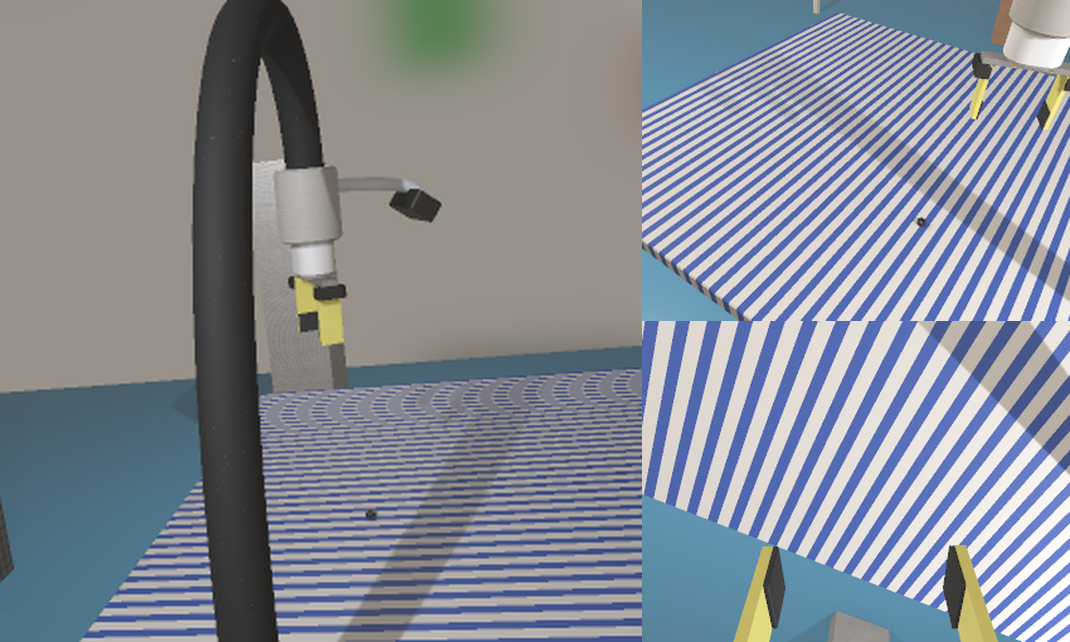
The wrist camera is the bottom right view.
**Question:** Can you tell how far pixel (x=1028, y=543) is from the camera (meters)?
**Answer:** 0.457 m

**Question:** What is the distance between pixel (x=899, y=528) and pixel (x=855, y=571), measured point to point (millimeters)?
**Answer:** 90 mm

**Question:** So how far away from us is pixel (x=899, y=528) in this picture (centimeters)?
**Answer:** 45.7 cm

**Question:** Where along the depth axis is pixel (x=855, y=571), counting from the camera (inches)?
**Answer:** 19.6 in

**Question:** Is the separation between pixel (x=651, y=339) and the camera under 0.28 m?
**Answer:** No

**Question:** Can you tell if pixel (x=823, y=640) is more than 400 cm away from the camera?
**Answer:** No

